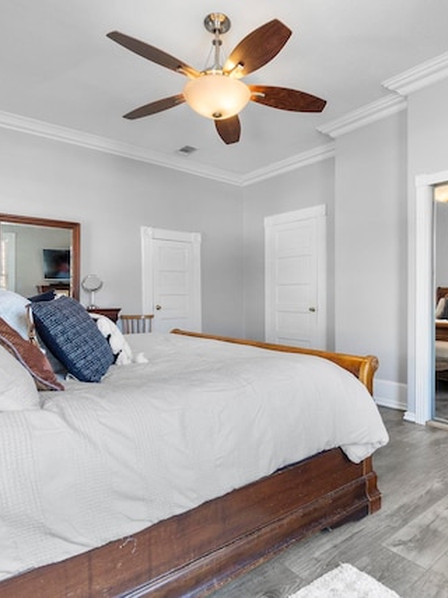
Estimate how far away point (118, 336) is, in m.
2.078
